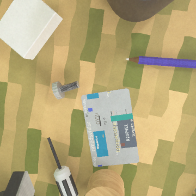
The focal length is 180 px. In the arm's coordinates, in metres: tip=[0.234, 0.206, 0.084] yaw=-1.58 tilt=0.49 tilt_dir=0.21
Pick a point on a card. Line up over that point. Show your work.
Card: at (110, 127)
Where the gripper would land: (118, 129)
Offset right in the image ~ -0.008 m
Offset up in the image ~ 0.002 m
Image right, in the arm's axes = (cos(yaw), sin(yaw)) = (cos(-1.58), sin(-1.58)) = (-0.009, -1.000)
Image up, in the arm's axes = (-sin(yaw), cos(yaw)) = (1.000, -0.009)
Move = offset right * image right + offset up * image up = -0.008 * (-0.009, -1.000) + 0.002 * (1.000, -0.009) = (0.002, 0.008) m
New position = tip + move = (0.234, 0.206) + (0.002, 0.008) = (0.236, 0.214) m
Distance to move = sqrt(0.002**2 + 0.008**2) = 0.008 m
Already lined up (within 0.02 m)? 0.008 < 0.02, so yes
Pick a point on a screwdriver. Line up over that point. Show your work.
Screwdriver: at (63, 177)
Where the gripper would land: (118, 129)
Offset right in the image ~ -0.060 m
Offset up in the image ~ -0.052 m
Image right, in the arm's axes = (cos(yaw), sin(yaw)) = (cos(-1.58), sin(-1.58)) = (-0.009, -1.000)
Image up, in the arm's axes = (-sin(yaw), cos(yaw)) = (1.000, -0.009)
Move = offset right * image right + offset up * image up = -0.060 * (-0.009, -1.000) + (-0.052) * (1.000, -0.009) = (-0.051, 0.060) m
New position = tip + move = (0.234, 0.206) + (-0.051, 0.060) = (0.183, 0.266) m
Distance to move = sqrt((-0.051)**2 + 0.060**2) = 0.079 m
Already lined up (within 0.02 m)? 0.079 >= 0.02, so no
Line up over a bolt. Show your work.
Bolt: at (61, 89)
Where the gripper would land: (118, 129)
Offset right in the image ~ -0.060 m
Offset up in the image ~ 0.045 m
Image right, in the arm's axes = (cos(yaw), sin(yaw)) = (cos(-1.58), sin(-1.58)) = (-0.009, -1.000)
Image up, in the arm's axes = (-sin(yaw), cos(yaw)) = (1.000, -0.009)
Move = offset right * image right + offset up * image up = -0.060 * (-0.009, -1.000) + 0.045 * (1.000, -0.009) = (0.046, 0.060) m
New position = tip + move = (0.234, 0.206) + (0.046, 0.060) = (0.280, 0.266) m
Distance to move = sqrt(0.046**2 + 0.060**2) = 0.076 m
Already lined up (within 0.02 m)? 0.076 >= 0.02, so no
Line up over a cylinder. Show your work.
Cylinder: at (105, 184)
Where the gripper would land: (118, 129)
Offset right in the image ~ -0.012 m
Offset up in the image ~ -0.048 m
Image right, in the arm's axes = (cos(yaw), sin(yaw)) = (cos(-1.58), sin(-1.58)) = (-0.009, -1.000)
Image up, in the arm's axes = (-sin(yaw), cos(yaw)) = (1.000, -0.009)
Move = offset right * image right + offset up * image up = -0.012 * (-0.009, -1.000) + (-0.048) * (1.000, -0.009) = (-0.048, 0.012) m
New position = tip + move = (0.234, 0.206) + (-0.048, 0.012) = (0.186, 0.218) m
Distance to move = sqrt((-0.048)**2 + 0.012**2) = 0.049 m
Already lined up (within 0.02 m)? 0.049 >= 0.02, so no
